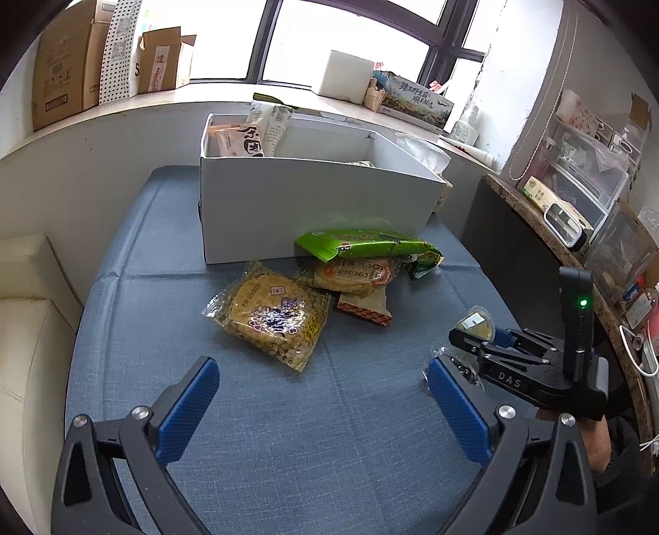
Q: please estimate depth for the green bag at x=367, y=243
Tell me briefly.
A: Estimated at 22.4 cm.
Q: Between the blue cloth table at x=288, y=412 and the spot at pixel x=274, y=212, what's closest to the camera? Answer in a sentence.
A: That would be the blue cloth table at x=288, y=412.
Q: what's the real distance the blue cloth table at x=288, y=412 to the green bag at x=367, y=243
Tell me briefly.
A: Somewhere around 15.8 cm.
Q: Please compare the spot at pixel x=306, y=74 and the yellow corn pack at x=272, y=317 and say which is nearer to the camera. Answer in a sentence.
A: The yellow corn pack at x=272, y=317 is closer to the camera.
